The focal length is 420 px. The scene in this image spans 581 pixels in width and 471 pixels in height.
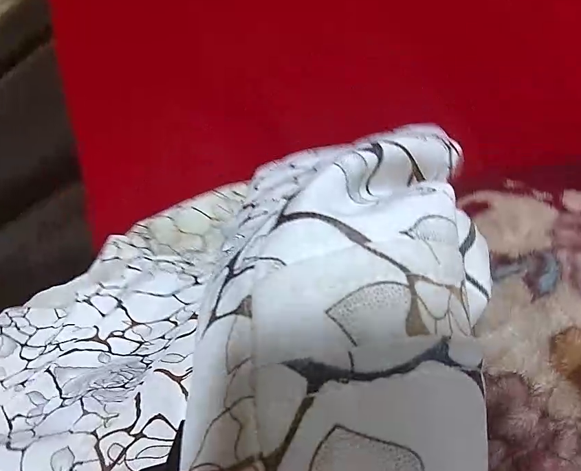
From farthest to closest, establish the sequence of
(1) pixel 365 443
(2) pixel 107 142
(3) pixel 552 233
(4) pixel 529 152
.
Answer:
(2) pixel 107 142 > (4) pixel 529 152 > (3) pixel 552 233 > (1) pixel 365 443

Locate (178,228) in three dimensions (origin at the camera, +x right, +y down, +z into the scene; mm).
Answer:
(-103, -8, 385)

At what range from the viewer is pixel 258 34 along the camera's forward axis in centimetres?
40.0

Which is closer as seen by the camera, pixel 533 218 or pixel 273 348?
pixel 273 348

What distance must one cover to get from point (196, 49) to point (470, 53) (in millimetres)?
272

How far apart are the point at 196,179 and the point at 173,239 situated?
0.233ft

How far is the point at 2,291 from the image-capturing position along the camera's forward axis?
51.7 cm

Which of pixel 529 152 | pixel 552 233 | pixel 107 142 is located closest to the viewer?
pixel 552 233

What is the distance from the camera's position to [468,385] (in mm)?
66

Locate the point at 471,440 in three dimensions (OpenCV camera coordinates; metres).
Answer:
(0.032, 0.033, 0.061)

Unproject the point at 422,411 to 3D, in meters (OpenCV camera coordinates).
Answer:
(0.022, 0.028, 0.063)

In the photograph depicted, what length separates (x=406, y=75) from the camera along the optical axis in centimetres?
37.3

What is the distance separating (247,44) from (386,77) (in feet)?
0.464

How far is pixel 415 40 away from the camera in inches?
14.51

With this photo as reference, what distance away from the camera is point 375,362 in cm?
6.7

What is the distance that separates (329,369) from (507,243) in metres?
0.216

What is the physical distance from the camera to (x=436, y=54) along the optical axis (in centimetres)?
36.6

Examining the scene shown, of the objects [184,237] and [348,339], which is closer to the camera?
[348,339]

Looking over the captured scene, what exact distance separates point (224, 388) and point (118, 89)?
1.460 feet

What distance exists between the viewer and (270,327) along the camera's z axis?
7.4 centimetres

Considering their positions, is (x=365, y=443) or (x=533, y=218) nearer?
(x=365, y=443)

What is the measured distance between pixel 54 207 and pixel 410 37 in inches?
18.44

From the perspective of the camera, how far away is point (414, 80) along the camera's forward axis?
0.371 meters
